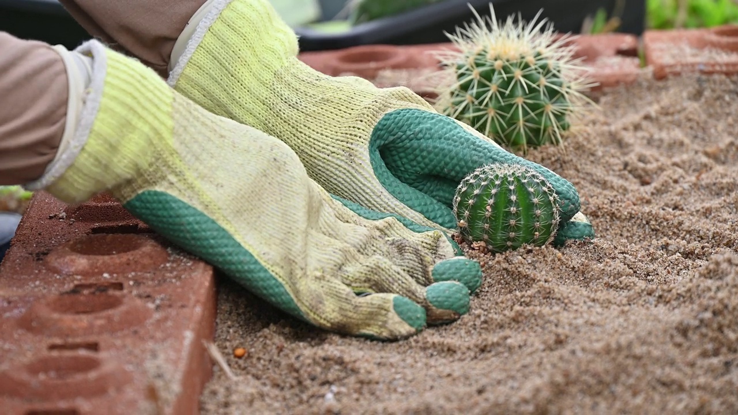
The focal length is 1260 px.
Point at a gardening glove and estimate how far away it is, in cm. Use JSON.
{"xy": [253, 210], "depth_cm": 59.5}
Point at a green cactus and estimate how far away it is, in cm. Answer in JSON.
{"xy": [511, 81], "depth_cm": 78.3}
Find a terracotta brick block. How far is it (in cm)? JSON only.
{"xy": [424, 65], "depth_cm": 97.5}
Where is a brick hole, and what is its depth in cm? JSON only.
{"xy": [108, 254], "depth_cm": 60.6}
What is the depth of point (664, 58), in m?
0.960
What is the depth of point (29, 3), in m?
1.069
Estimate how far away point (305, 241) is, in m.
0.594
